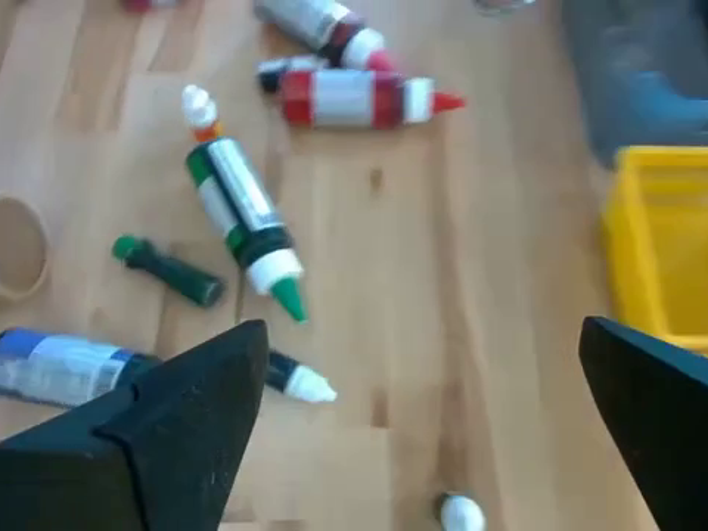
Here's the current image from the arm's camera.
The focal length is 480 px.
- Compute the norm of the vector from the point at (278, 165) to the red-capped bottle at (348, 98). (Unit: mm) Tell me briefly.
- Roughly 64 mm in a straight line.
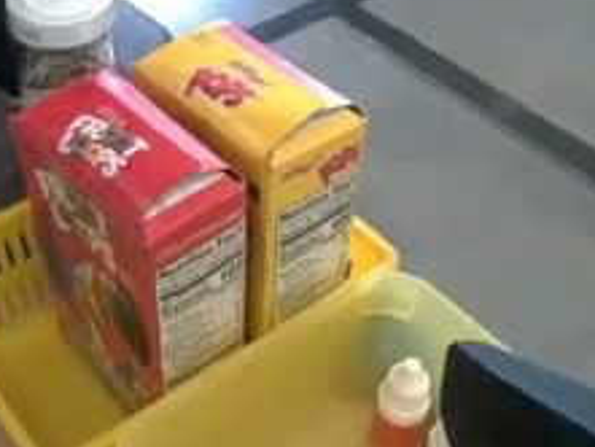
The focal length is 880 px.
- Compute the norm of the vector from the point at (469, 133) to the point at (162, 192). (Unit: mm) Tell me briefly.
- Roughly 1619 mm in a straight line.
